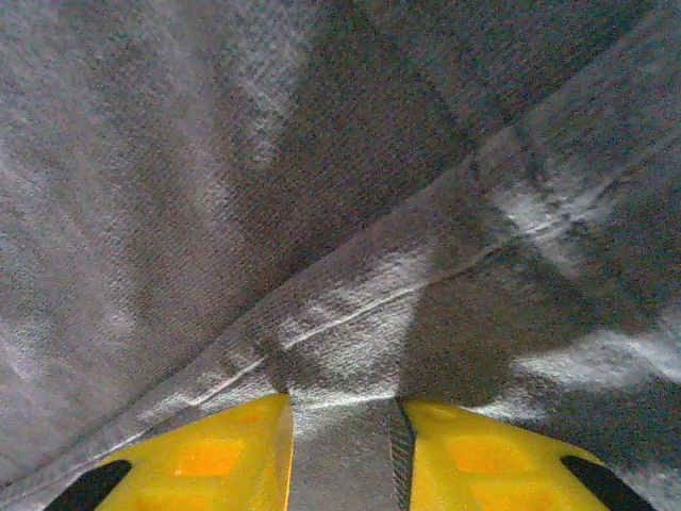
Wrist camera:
the spot at 540,361 depth (from camera) (centimetres): 7.8
the black t-shirt at 214,160 range from camera (centimetres): 7.2
the black t-shirt at 214,160 / the spot at 547,275 distance (centimetres): 5.9
the spot at 497,208 ↔ the spot at 540,361 distance (centimetres): 3.4
measured distance the spot at 508,415 to the spot at 387,249 (centimetres): 4.7
distance the spot at 671,391 to the spot at 210,233 (centimetres): 8.9
the spot at 387,249 depth (from camera) (centimetres): 7.3
the spot at 671,391 z-depth (centimetres): 7.3
